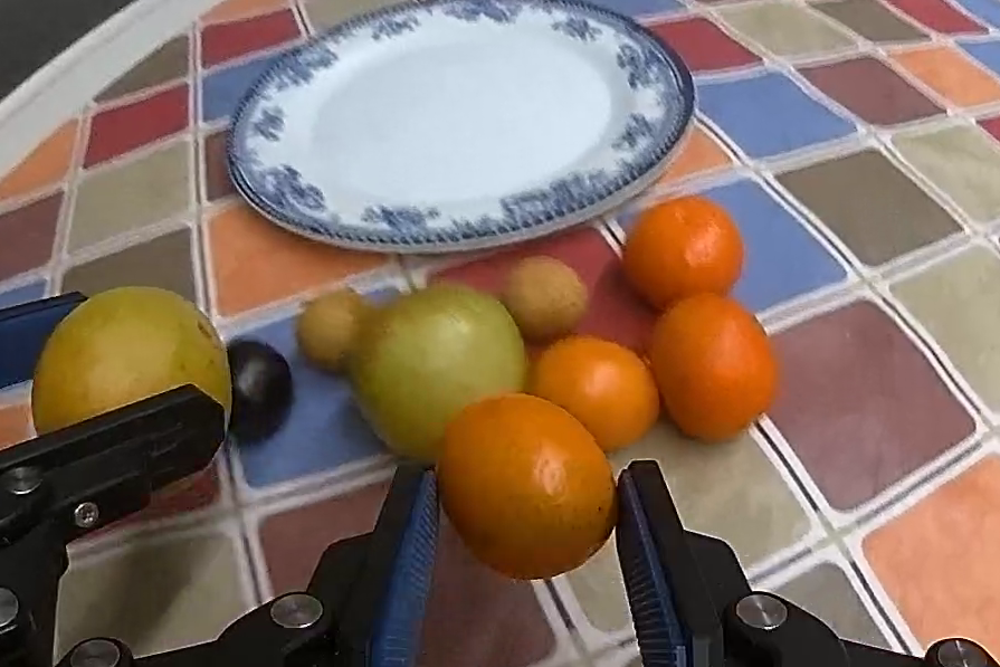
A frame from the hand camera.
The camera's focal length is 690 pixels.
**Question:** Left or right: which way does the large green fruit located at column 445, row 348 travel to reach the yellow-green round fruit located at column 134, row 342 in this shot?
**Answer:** left

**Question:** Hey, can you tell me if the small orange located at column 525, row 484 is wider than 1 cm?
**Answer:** yes

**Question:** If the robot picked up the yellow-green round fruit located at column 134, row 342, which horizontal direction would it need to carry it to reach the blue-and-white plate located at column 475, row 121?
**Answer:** right

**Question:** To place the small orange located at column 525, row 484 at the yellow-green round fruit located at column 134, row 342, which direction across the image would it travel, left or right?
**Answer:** left

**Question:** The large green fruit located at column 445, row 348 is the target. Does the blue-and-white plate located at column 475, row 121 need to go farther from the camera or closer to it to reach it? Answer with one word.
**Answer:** closer

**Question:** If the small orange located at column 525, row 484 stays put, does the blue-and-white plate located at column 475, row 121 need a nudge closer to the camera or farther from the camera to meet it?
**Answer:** closer

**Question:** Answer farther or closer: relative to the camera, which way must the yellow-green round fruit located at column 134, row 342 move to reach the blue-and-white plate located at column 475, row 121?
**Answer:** farther

